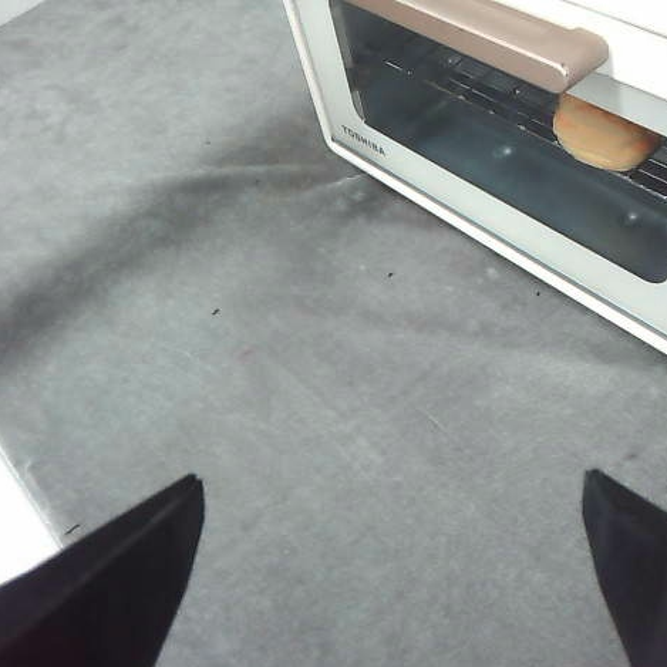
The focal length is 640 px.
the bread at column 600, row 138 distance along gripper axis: 208 mm.
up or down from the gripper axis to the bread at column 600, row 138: Up.
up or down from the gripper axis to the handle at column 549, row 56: Up.
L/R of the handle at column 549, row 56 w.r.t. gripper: Right.
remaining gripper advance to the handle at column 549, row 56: 152 mm.
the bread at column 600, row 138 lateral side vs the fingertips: Right.
